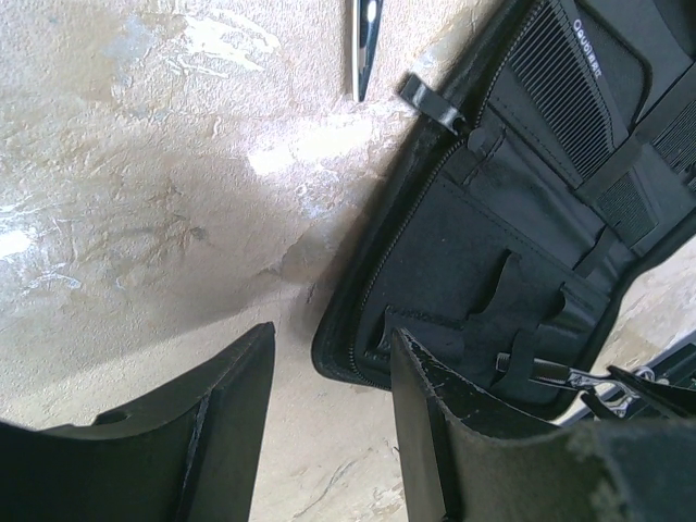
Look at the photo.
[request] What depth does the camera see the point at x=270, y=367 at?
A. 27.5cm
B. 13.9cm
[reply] B
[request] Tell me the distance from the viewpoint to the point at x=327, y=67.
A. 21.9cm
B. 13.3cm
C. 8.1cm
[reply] B
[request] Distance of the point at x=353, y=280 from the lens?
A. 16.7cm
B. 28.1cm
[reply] A
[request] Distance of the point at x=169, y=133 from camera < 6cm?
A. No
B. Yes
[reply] A
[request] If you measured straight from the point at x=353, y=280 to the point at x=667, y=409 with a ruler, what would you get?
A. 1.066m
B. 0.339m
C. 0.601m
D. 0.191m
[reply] D
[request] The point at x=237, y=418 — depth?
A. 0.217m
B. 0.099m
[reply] B
